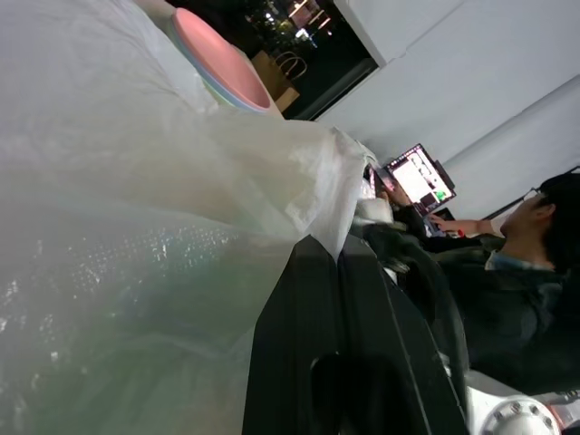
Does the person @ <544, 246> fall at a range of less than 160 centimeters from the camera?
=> yes
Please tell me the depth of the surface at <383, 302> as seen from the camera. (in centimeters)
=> 6.6 centimeters
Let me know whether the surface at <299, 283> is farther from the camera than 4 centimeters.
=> yes
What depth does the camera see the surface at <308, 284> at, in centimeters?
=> 7.2 centimeters
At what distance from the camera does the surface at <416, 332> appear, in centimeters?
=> 6.2 centimeters
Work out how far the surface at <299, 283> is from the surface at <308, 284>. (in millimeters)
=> 2 millimeters
